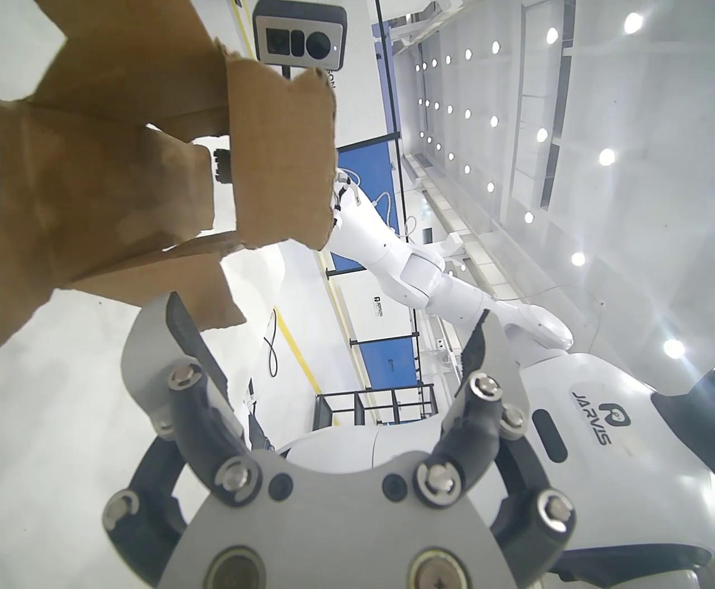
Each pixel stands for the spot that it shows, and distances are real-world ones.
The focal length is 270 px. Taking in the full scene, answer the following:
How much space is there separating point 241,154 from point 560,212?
5410mm

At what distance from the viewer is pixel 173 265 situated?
0.103 m

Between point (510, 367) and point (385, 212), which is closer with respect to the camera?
point (510, 367)

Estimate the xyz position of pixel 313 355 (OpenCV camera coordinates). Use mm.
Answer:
(-275, 543, 2585)

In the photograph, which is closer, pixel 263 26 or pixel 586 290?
pixel 263 26

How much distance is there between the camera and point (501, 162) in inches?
194.83

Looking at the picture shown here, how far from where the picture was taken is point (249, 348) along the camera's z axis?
1.633 ft

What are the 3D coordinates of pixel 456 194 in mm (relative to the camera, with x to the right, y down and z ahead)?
(2770, -2518, 6351)

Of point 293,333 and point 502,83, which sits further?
point 502,83

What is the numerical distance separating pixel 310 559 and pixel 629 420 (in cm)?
43.1

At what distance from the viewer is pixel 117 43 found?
67 mm

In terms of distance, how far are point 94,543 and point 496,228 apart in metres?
6.484

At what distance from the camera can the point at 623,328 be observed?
3372 millimetres

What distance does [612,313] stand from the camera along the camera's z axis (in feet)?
11.439

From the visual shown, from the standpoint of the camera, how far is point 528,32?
3619 mm

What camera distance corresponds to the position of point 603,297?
11.784ft

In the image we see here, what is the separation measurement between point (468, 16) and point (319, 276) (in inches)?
235.90

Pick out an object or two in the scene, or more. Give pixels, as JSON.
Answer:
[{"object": "carton", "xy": [110, 184]}]
